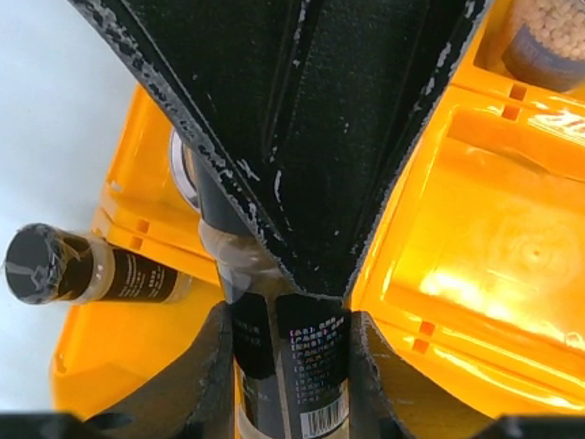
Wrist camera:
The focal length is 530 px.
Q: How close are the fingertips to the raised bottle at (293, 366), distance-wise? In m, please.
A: 0.016 metres.
